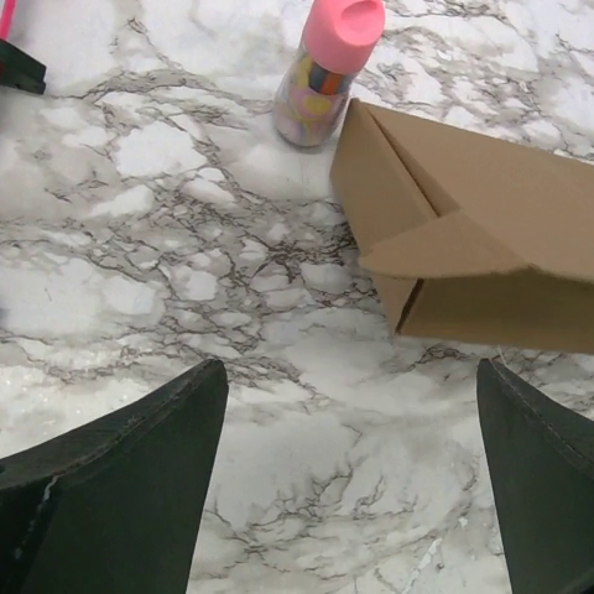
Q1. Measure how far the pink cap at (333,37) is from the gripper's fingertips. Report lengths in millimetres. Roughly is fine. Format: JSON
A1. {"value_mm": 219}

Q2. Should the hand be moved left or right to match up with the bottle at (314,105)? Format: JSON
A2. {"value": "left"}

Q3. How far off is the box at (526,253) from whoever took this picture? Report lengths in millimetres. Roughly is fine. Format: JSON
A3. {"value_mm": 211}

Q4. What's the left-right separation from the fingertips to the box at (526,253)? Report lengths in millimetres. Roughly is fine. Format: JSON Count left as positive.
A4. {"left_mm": -67}

